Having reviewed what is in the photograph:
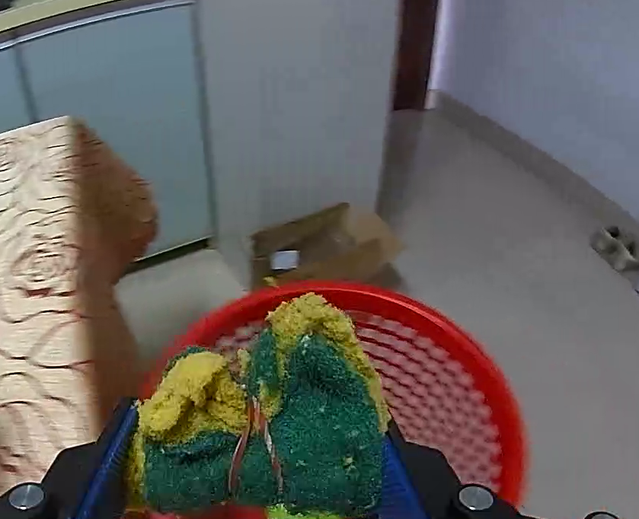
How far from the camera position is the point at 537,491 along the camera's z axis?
0.840m

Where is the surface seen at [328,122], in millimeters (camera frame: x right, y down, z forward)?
(24, -276, 924)

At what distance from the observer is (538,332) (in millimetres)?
1186

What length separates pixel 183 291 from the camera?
1.203 metres

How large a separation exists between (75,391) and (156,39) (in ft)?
2.851

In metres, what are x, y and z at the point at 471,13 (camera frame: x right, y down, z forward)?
(0.722, -1.112, 1.846)

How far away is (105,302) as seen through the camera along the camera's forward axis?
0.314 m

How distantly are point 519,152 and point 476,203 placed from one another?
504 mm

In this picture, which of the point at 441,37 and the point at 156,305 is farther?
the point at 441,37

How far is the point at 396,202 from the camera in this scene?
5.200ft

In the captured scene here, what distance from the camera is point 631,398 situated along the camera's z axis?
3.380 ft

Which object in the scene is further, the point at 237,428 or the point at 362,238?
the point at 362,238

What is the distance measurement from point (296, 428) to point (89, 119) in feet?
3.241

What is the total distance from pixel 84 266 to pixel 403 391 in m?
0.244

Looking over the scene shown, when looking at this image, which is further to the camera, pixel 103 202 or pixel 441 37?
pixel 441 37

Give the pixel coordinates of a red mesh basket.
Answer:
[461, 374]

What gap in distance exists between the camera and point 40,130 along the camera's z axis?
1.492ft

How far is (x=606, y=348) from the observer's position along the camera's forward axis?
3.791ft
